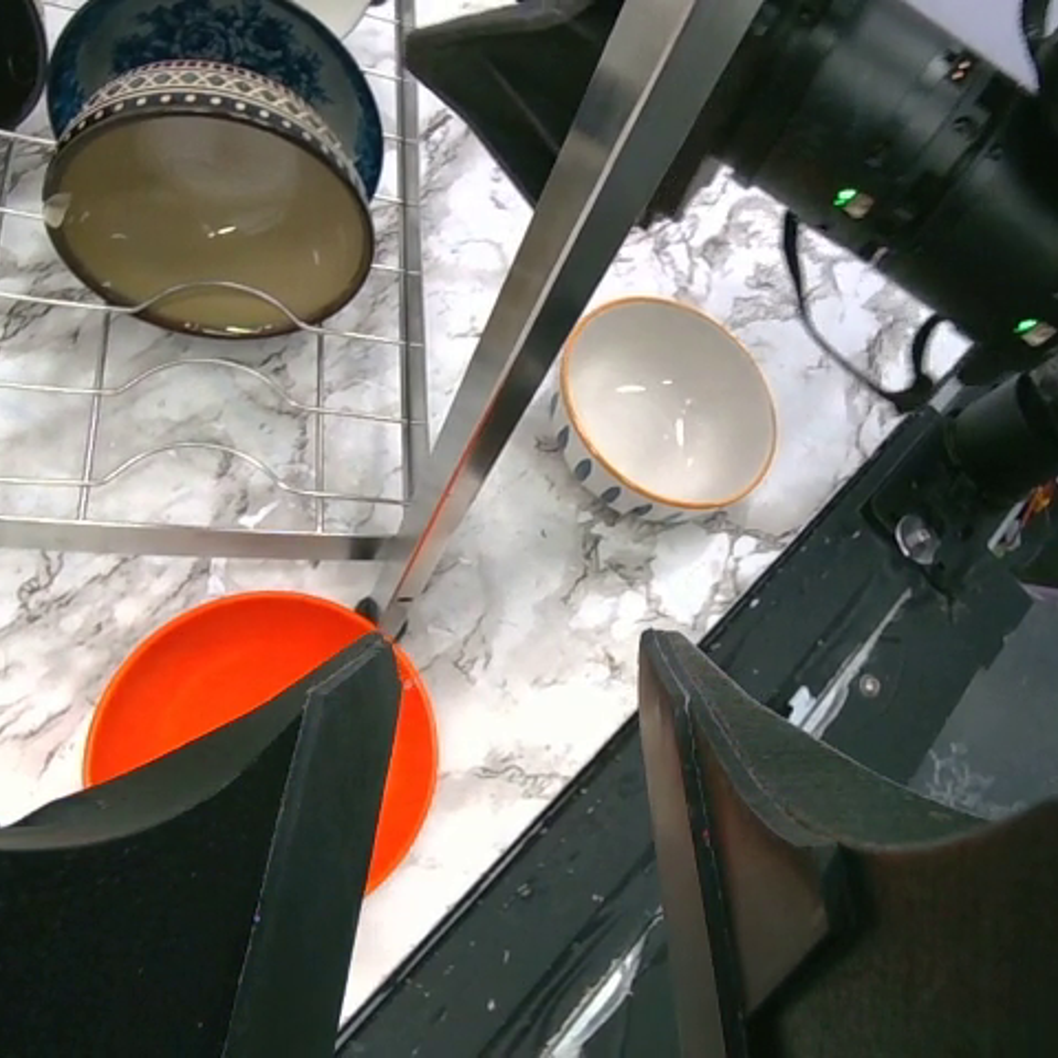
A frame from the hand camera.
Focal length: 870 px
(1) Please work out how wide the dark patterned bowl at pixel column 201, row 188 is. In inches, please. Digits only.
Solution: 4.2
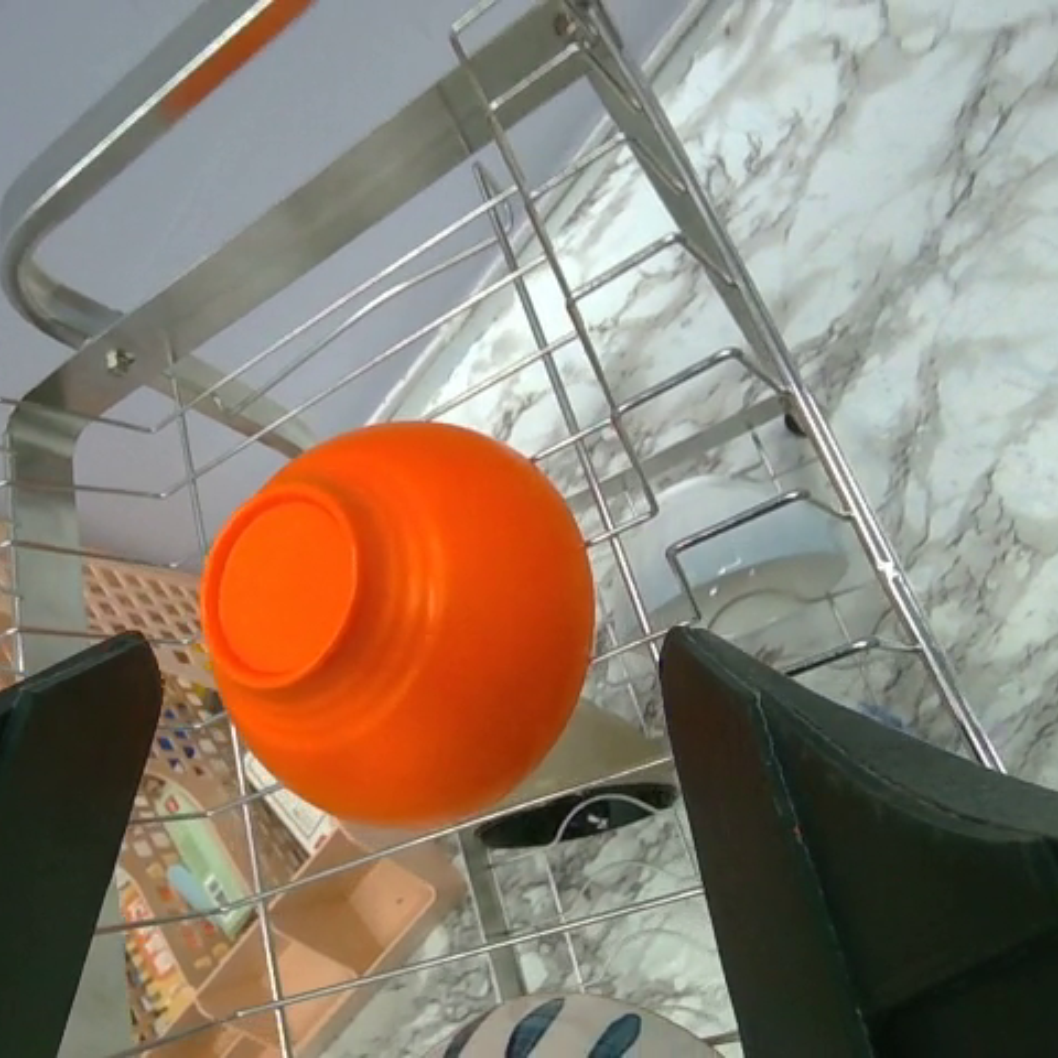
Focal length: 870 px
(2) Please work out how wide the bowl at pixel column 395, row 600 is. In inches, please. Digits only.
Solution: 3.9
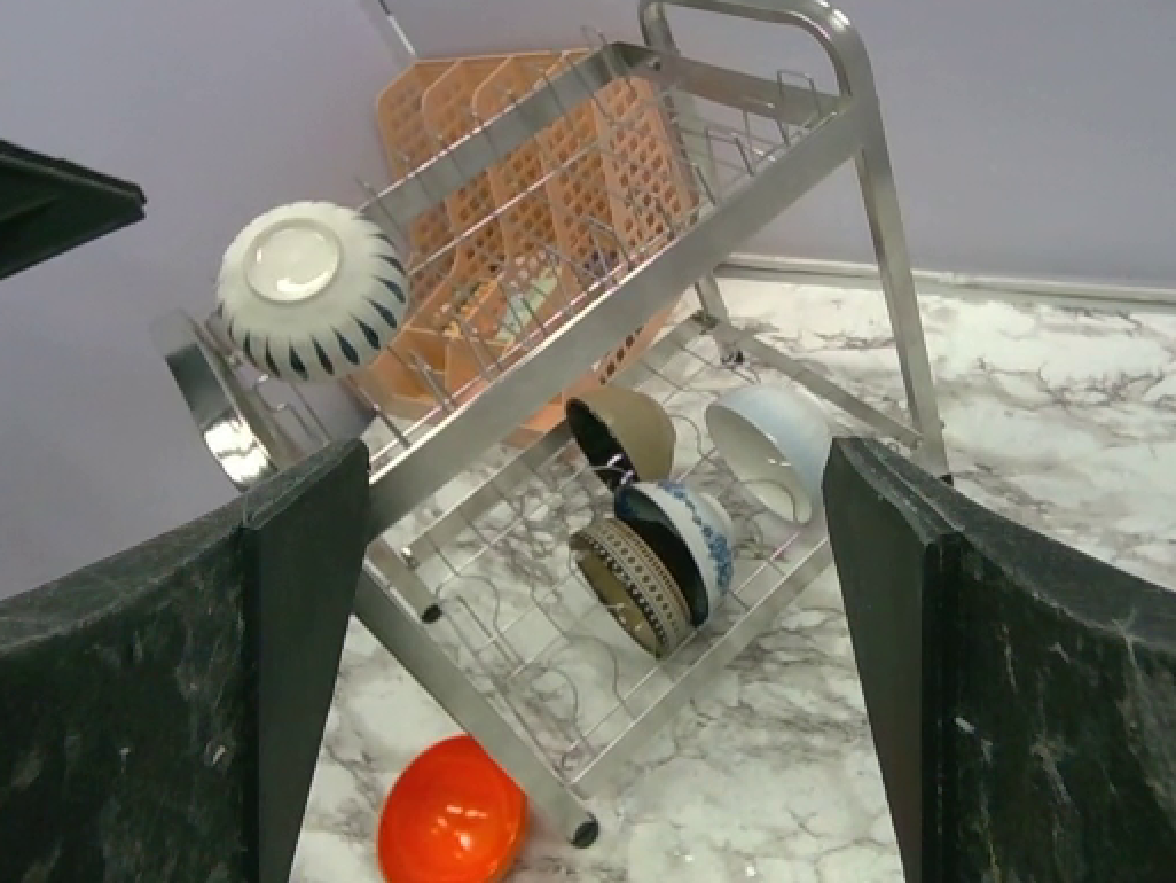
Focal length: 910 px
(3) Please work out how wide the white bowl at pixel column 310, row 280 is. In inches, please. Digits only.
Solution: 4.0
